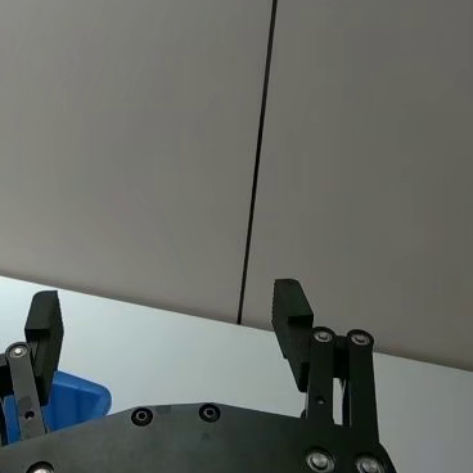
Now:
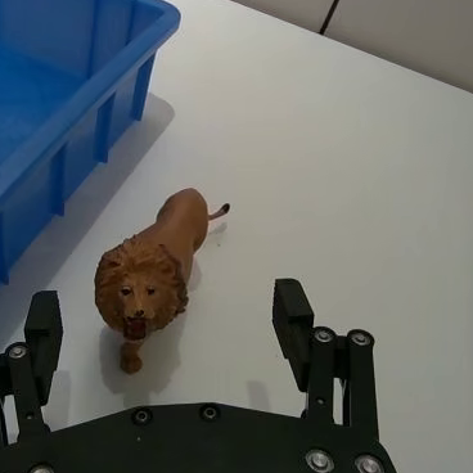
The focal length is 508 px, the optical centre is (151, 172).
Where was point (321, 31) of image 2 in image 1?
[238, 321]
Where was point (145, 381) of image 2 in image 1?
out of view
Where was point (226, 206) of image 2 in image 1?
out of view
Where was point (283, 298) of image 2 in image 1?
on the gripper
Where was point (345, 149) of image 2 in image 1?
hidden
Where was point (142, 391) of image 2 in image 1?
out of view
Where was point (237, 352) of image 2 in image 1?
out of view
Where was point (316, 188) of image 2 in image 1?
out of view
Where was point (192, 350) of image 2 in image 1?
out of view
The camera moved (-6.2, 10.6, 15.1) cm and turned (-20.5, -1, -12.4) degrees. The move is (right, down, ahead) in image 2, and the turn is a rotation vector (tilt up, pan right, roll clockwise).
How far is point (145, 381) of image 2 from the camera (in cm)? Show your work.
In image 1: out of view, so can't triangulate
Depth by eye: about 20.6 cm
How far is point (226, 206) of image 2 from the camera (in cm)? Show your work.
In image 1: out of view, so can't triangulate
Depth by eye: about 27.2 cm
